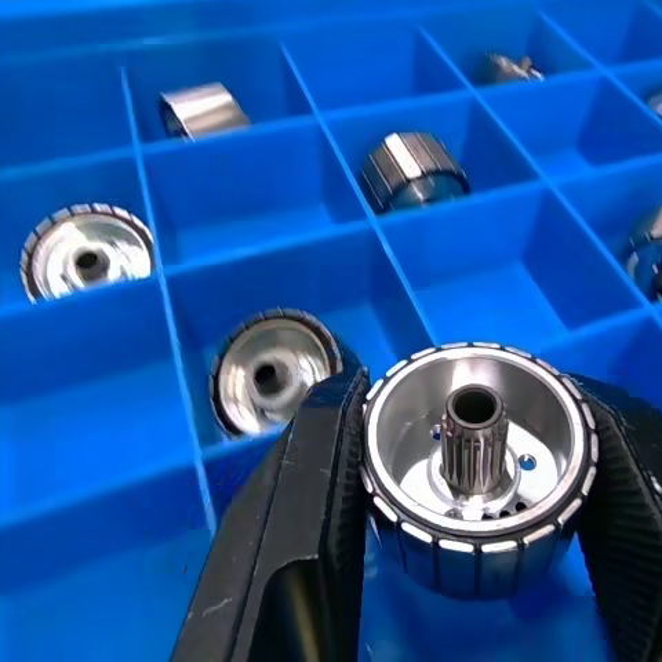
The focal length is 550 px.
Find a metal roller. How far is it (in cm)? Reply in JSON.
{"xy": [483, 442], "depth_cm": 7.3}
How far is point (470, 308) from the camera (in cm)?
17.5
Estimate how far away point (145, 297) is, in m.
0.138
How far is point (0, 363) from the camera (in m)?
0.134
